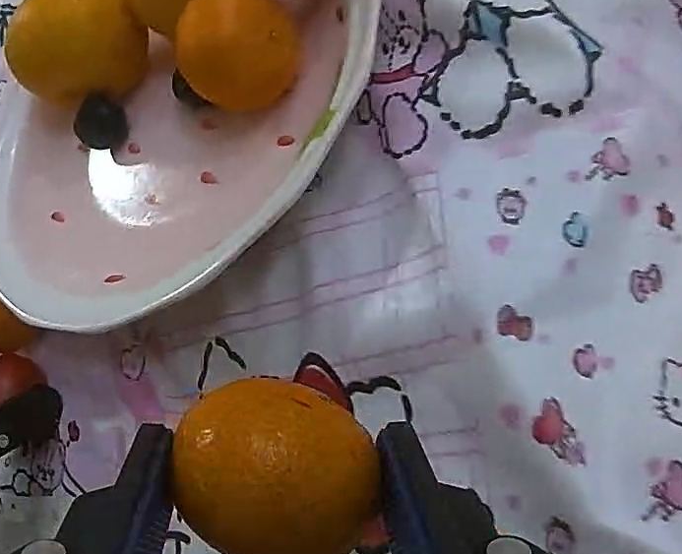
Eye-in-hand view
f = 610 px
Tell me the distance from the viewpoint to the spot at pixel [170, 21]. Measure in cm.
The camera is 21.1 centimeters from the spot at pixel [170, 21].
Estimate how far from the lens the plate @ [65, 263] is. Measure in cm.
Estimated at 22.0 centimeters.
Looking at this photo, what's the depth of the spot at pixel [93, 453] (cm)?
That's 21.4 centimeters.
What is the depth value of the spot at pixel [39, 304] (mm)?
Depth: 199 millimeters.
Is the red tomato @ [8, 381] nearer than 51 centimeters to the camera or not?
yes
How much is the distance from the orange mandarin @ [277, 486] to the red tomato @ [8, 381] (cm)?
Close to 17.4 centimeters.
